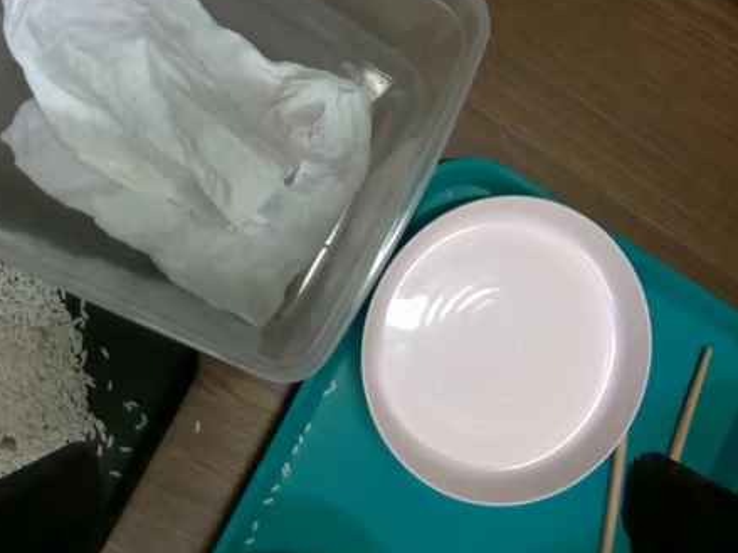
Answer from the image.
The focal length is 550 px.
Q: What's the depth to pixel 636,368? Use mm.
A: 355 millimetres
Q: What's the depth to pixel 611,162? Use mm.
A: 363 millimetres
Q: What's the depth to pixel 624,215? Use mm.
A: 366 millimetres
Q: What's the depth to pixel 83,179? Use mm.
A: 276 millimetres
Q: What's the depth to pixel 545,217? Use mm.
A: 336 millimetres
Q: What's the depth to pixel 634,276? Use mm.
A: 347 millimetres
